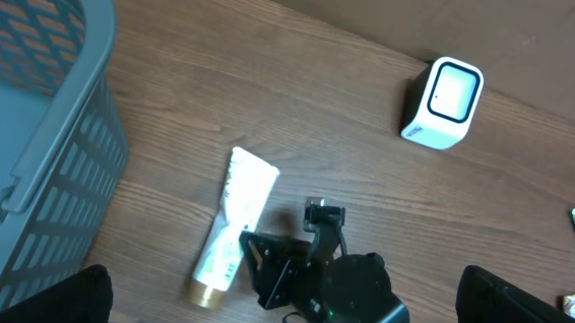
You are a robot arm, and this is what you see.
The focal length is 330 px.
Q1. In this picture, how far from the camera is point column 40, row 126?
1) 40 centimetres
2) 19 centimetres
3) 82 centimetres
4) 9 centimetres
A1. 2

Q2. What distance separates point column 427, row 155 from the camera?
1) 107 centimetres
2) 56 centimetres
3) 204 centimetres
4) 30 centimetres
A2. 2

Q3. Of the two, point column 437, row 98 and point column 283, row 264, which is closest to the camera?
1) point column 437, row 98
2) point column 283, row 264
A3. 2

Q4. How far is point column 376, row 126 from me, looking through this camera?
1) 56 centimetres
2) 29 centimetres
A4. 1

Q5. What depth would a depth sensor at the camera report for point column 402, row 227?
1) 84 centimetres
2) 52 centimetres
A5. 2

